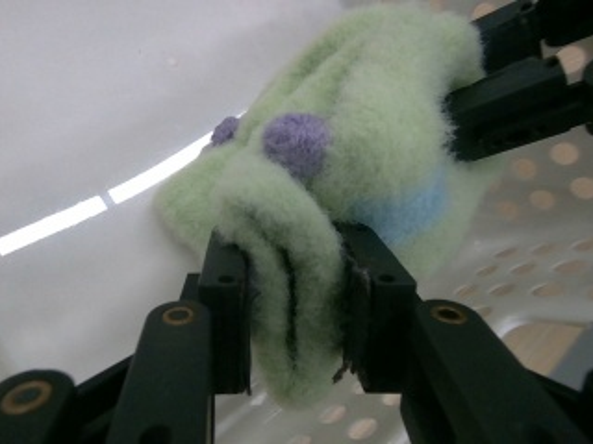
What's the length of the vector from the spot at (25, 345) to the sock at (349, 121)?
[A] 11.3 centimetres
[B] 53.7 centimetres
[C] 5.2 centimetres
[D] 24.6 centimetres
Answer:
A
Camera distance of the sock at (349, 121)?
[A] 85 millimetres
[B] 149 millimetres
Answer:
A
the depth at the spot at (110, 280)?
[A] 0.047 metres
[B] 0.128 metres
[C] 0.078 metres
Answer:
B
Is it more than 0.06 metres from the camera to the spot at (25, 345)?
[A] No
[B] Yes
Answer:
B
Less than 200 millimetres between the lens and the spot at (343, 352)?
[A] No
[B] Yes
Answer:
B
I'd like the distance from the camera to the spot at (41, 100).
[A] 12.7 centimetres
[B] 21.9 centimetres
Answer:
A
